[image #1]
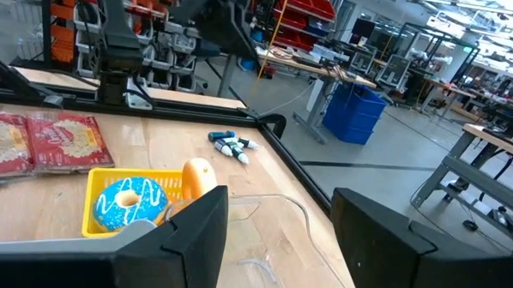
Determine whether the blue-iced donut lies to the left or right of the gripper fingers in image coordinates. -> left
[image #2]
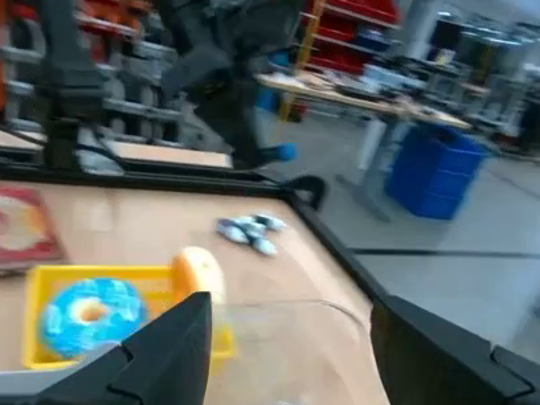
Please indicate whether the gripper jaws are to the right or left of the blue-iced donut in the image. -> right
